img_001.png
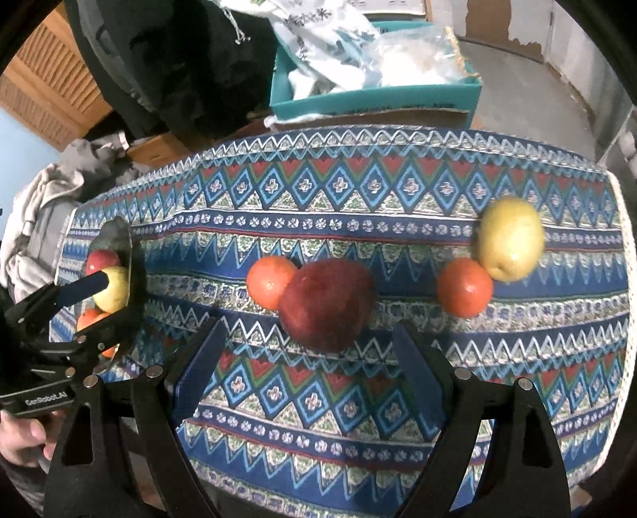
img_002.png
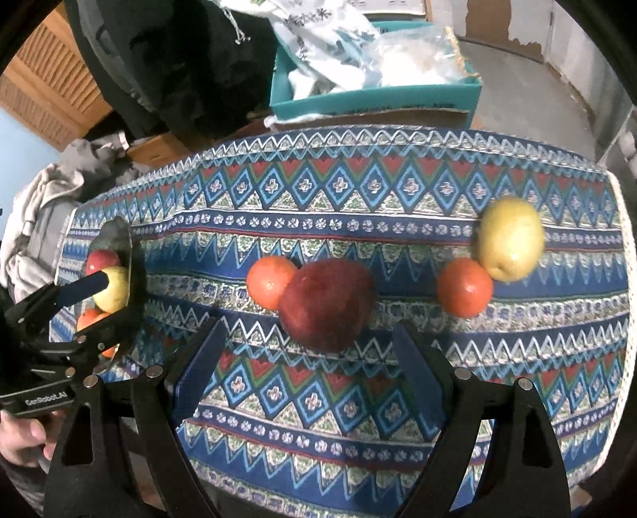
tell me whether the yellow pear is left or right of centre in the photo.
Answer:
right
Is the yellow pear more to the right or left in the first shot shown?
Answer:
right
